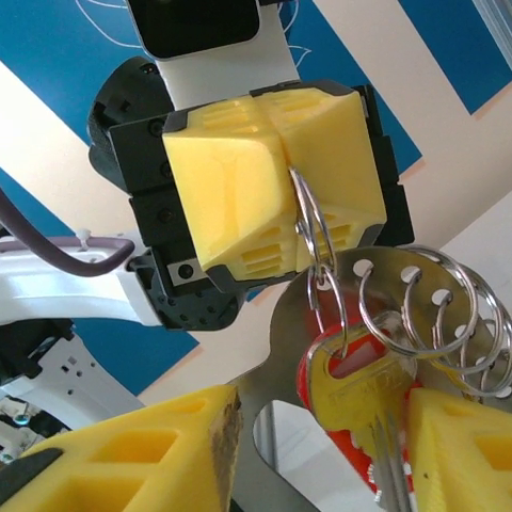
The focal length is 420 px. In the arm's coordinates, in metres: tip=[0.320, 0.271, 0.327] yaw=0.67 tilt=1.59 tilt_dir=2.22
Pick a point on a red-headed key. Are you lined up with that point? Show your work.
Red-headed key: at (360, 458)
Where the gripper would land if lowered straight down: (323, 405)
Gap right in the image ≈ 0.000 m
Gap up in the image ≈ -0.004 m
Image right, in the arm's axes = (cos(yaw), sin(yaw)) = (cos(0.67), sin(0.67)) = (0.784, 0.621)
Image up, in the arm's axes = (-sin(yaw), cos(yaw)) = (-0.621, 0.784)
Move = gap right × image right + gap up × image up = 0.000 × (0.784, 0.621) + (-0.004) × (-0.621, 0.784) = (0.002, -0.003) m
Target = tip + move = (0.320, 0.271) + (0.002, -0.003) = (0.322, 0.268) m
Length of the move = √(0.002² + (-0.003)²) = 0.004 m
Lined up (within 0.02 m)? 0.004 < 0.02, so yes
